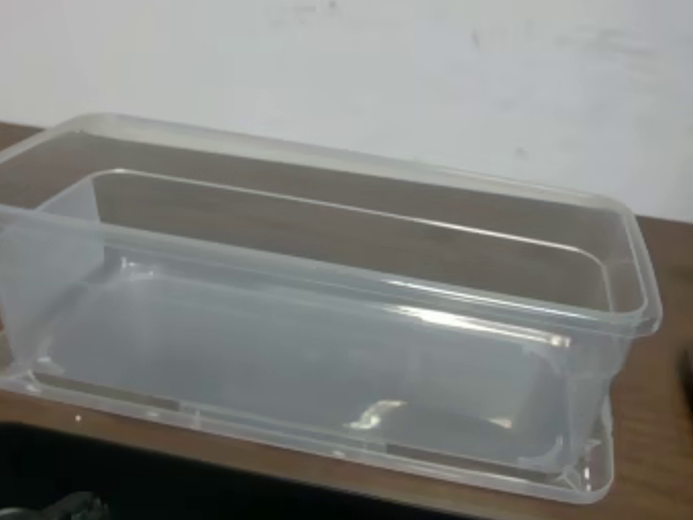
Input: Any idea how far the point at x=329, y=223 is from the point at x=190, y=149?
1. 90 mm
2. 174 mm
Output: 1
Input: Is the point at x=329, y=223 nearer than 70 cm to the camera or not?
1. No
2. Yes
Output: 2
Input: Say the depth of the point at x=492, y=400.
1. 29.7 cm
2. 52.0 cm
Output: 1
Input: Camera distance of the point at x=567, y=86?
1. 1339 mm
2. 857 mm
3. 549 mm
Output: 3
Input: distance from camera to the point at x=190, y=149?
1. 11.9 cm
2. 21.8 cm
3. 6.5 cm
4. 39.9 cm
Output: 4
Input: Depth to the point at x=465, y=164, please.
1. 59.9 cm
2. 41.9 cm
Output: 1
